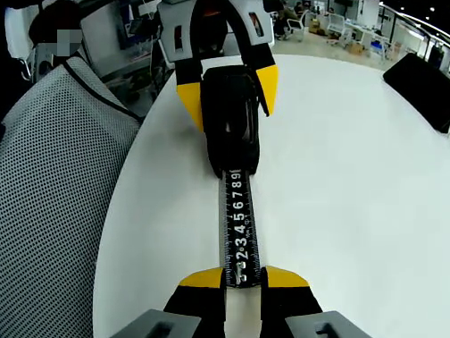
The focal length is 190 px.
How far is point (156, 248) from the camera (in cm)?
14.1
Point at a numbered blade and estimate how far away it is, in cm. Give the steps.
Location: (240, 241)
Edges: (224, 229), (254, 227)
Size in the image = sqrt((254 - 224)^2 + (229 - 227)^2) = 30 px
Physical size: about 2.2 cm
Distance from the camera = focal length * physical size / size in the image = 190 * 2.2 / 30 = 13.9 cm
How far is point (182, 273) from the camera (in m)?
0.129
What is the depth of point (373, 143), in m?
0.206
